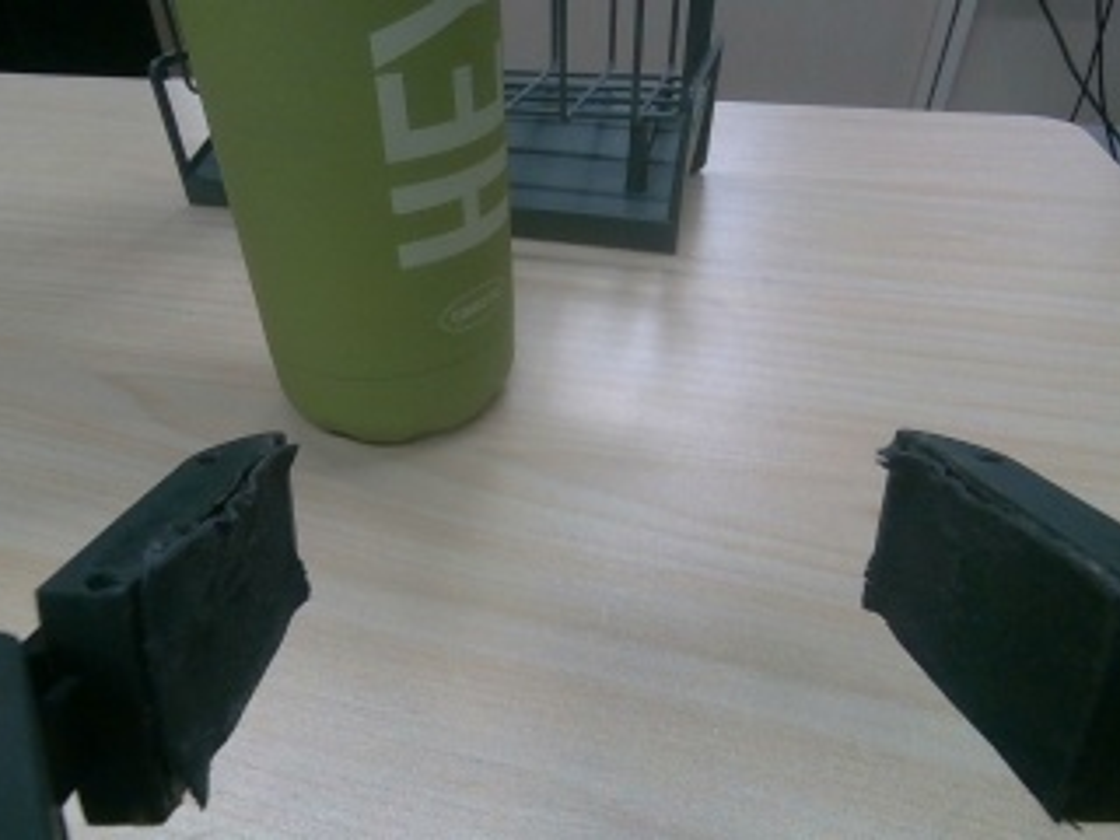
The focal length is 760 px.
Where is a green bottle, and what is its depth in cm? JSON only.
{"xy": [362, 211], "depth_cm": 16.8}
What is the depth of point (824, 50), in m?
1.418
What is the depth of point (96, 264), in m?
0.309
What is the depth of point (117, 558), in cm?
6.6
